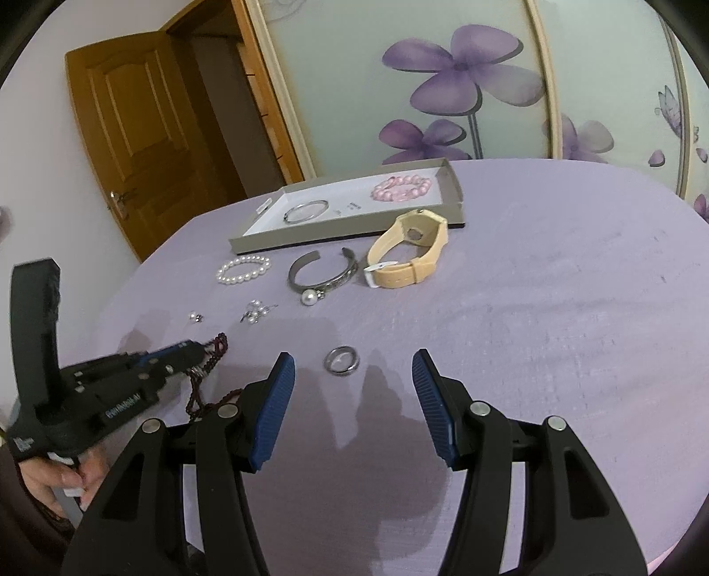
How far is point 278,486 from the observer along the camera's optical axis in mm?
116

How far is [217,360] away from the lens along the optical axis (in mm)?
203

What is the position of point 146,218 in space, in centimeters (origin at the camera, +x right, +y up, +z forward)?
(-110.6, 37.2, 111.7)

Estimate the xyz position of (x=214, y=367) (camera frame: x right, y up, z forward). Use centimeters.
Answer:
(-11.5, -6.5, 19.9)

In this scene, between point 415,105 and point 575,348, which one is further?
point 415,105

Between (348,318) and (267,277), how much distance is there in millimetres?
124

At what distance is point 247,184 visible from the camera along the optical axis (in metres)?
2.06

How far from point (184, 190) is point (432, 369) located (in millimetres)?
1744

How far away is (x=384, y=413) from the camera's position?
13.9 centimetres

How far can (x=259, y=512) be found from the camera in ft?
0.34

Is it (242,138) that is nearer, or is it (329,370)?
(329,370)

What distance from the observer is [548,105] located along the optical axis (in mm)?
516

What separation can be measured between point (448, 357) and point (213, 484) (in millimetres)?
142

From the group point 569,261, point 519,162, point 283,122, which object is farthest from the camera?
point 283,122

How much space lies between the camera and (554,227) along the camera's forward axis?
22.4 centimetres

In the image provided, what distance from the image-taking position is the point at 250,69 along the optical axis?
1976 millimetres

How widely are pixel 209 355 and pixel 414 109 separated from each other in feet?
2.60

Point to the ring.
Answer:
(341, 360)
